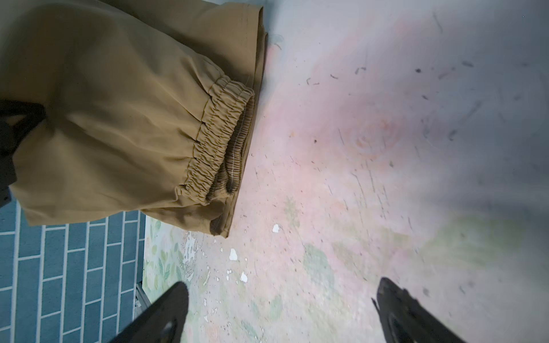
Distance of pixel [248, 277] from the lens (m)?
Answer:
0.263
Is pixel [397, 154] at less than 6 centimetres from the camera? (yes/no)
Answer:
No.
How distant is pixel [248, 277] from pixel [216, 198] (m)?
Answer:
0.110
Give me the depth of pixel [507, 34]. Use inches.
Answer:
4.5
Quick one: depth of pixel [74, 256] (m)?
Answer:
0.532
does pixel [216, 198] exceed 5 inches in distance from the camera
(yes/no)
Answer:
Yes.
